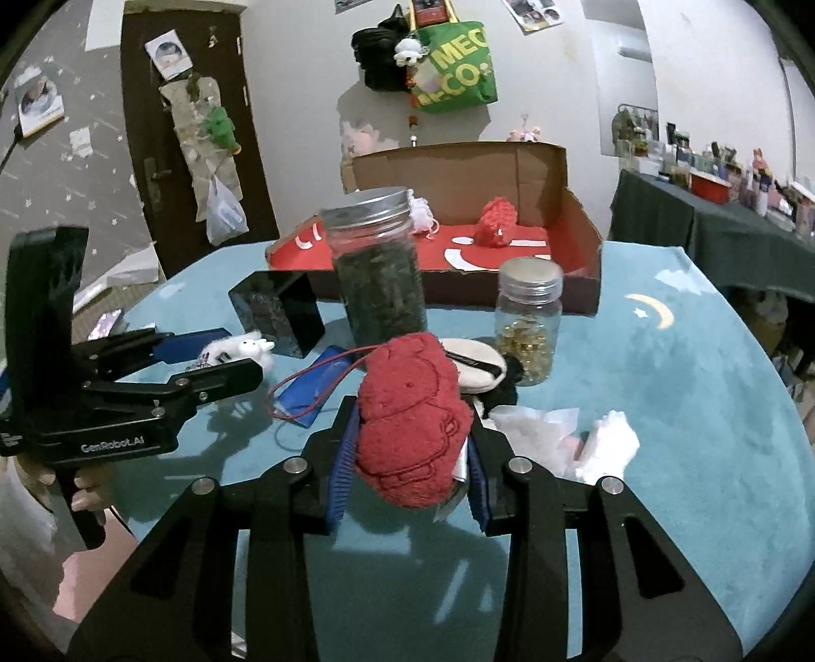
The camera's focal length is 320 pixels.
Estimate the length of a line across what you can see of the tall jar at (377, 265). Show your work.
Physical size ≈ 5.2 cm
Opposite edges: (336, 273), (417, 259)
Size in pixels = √((417 - 336)² + (273 - 259)²) = 82 px
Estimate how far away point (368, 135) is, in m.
1.235
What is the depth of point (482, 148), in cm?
41.6
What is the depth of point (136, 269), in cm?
87.3
